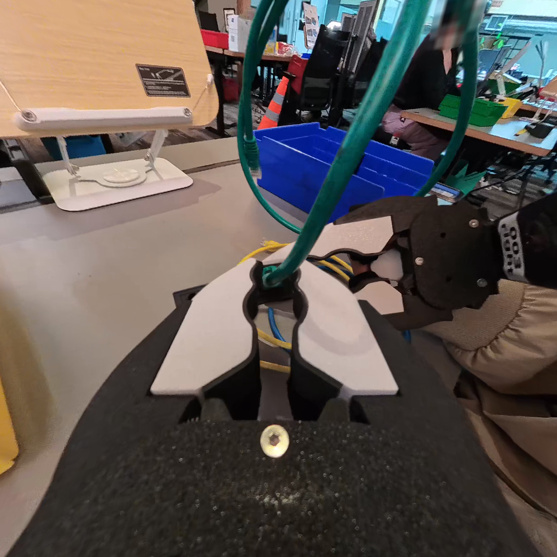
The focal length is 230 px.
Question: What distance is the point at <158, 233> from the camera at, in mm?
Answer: 357 millimetres

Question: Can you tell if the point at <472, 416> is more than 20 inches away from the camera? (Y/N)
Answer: N

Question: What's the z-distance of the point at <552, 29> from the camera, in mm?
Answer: 3577 millimetres

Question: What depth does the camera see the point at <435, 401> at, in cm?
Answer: 6.0 centimetres

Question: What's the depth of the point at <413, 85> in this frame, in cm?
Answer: 158.3 centimetres

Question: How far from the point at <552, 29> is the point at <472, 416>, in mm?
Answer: 6548 millimetres

